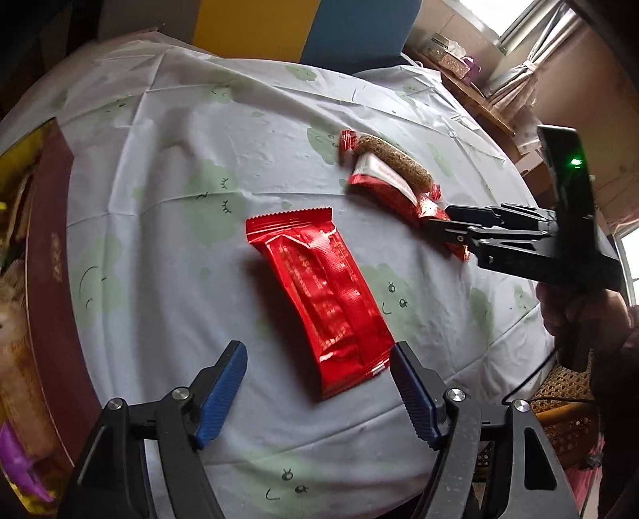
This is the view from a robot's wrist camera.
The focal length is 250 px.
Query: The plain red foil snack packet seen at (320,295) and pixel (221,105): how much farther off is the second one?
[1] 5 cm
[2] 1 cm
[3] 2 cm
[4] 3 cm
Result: [1] 5 cm
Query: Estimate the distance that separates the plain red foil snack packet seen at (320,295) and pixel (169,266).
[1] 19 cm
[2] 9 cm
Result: [2] 9 cm
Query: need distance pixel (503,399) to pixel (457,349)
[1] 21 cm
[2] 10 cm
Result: [2] 10 cm
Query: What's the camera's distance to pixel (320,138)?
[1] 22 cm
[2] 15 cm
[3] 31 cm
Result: [1] 22 cm
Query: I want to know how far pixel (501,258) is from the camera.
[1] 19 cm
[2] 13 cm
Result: [2] 13 cm
